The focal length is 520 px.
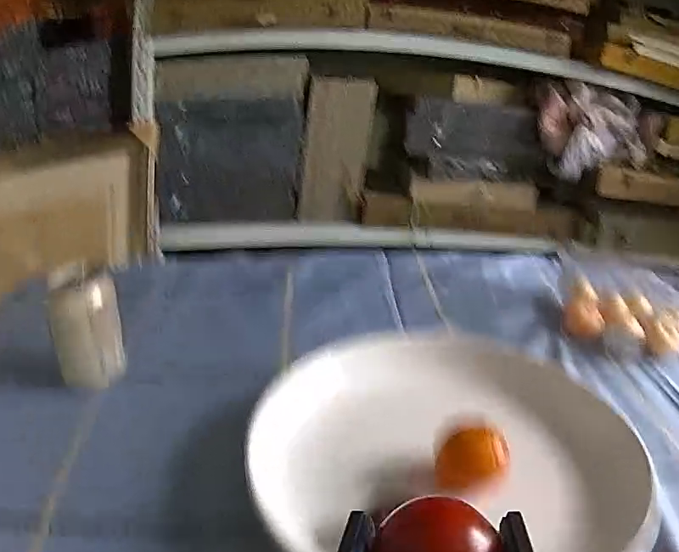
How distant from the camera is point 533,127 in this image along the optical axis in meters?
1.335

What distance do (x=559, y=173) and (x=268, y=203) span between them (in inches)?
30.35

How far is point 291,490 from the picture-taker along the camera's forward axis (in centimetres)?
28.6

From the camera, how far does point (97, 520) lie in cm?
27.7

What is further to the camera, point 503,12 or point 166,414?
point 503,12

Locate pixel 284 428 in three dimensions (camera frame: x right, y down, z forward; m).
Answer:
(-0.037, 0.097, 0.328)

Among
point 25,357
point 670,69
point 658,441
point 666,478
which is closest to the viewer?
point 666,478

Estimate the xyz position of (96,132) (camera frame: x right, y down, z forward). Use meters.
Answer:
(-0.673, -0.419, 1.298)

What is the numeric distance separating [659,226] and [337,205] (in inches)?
36.80

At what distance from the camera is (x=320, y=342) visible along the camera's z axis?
0.473m

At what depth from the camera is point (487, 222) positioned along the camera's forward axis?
1399 mm

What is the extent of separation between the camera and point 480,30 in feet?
3.980

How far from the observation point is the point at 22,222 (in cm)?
120.6

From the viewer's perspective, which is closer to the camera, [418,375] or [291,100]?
[418,375]

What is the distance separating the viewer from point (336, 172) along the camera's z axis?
140.2cm

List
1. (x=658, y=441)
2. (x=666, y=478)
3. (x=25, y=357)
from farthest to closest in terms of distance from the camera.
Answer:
(x=25, y=357), (x=658, y=441), (x=666, y=478)

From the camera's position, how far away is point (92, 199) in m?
1.220

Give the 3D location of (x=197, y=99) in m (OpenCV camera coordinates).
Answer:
(-0.381, -0.471, 1.290)

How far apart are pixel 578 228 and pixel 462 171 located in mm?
391

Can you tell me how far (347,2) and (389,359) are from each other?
1.080 metres

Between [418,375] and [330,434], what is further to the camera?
[418,375]

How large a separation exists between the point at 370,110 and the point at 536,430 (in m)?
1.144

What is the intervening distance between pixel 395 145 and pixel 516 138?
0.332 m
